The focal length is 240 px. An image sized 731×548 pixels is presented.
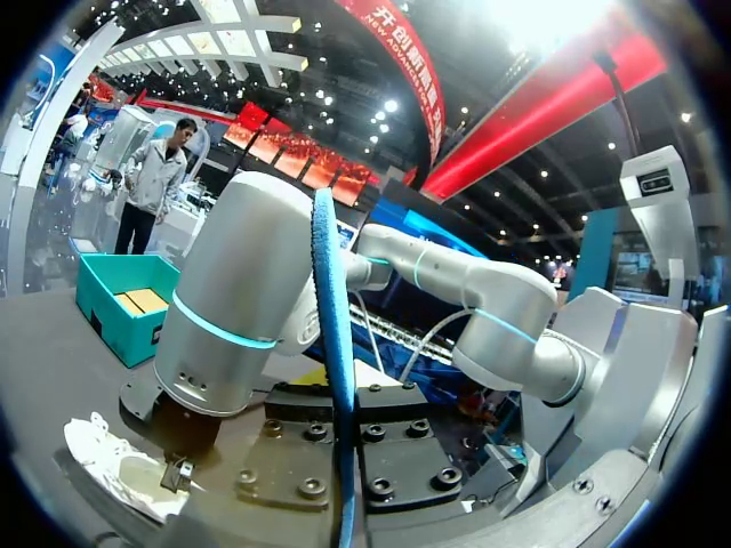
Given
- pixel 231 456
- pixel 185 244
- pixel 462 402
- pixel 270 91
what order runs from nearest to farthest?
1. pixel 231 456
2. pixel 462 402
3. pixel 185 244
4. pixel 270 91

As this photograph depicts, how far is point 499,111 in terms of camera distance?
3.036 metres

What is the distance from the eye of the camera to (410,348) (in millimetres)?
2391

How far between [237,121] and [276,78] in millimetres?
2126

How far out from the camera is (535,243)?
18.668 ft

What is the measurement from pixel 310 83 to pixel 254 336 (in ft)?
19.763

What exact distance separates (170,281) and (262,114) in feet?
21.479

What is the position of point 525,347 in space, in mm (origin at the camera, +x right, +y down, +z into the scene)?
(240, 106, 272)

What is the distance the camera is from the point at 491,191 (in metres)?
5.389

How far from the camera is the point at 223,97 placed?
4755 millimetres

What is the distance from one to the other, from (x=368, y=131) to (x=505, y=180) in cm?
356.4

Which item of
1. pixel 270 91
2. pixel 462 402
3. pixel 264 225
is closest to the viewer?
pixel 264 225

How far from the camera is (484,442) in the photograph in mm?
2099

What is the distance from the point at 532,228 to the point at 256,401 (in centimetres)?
750.7

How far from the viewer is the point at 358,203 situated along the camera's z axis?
603.0 cm

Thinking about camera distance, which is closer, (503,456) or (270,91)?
(503,456)

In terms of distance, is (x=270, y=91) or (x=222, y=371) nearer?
(x=222, y=371)

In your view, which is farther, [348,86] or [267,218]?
[348,86]

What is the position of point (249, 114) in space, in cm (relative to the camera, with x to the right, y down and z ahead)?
(-295.1, -433.9, 509.7)

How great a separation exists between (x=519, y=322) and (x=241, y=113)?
7.387 m

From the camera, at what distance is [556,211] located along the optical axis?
4385mm

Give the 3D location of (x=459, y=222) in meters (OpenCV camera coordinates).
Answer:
(1.106, -0.554, 2.418)

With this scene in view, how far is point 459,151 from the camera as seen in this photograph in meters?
4.276
